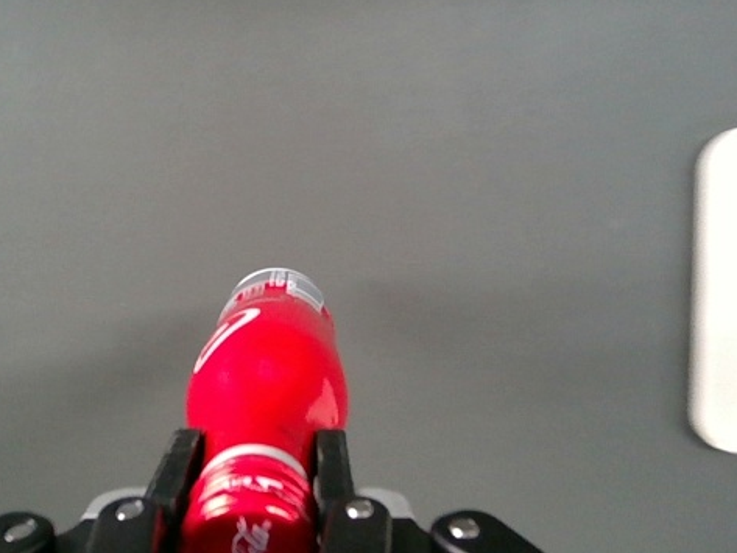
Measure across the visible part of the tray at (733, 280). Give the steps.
Physical size ≈ 25.7 cm
Endpoints: (733, 130), (733, 452)
Size in pixels = 452 − 130 = 322 px
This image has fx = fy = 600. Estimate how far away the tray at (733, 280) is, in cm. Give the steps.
Depth = focal length × physical size ÷ size in pixels = 600 × 25.7 ÷ 322 = 47.9 cm
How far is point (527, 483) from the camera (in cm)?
46.6
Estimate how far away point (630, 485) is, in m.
0.476
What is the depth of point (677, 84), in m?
0.438
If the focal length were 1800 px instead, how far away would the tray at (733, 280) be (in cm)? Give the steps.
Depth = focal length × physical size ÷ size in pixels = 1800 × 25.7 ÷ 322 = 143.7 cm
